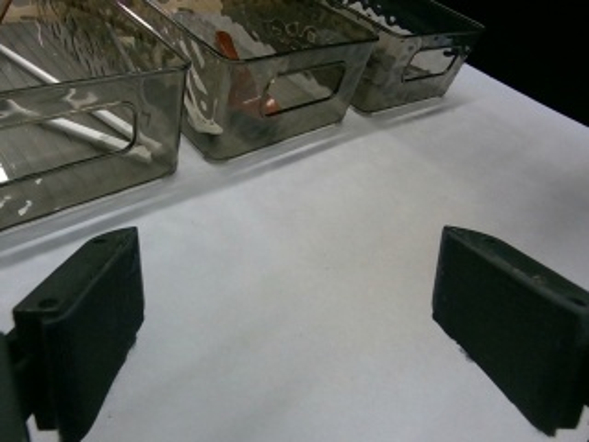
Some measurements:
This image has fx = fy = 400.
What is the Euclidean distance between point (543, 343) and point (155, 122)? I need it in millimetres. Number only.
203
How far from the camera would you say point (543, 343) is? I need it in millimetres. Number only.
75
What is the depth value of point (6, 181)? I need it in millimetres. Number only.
177
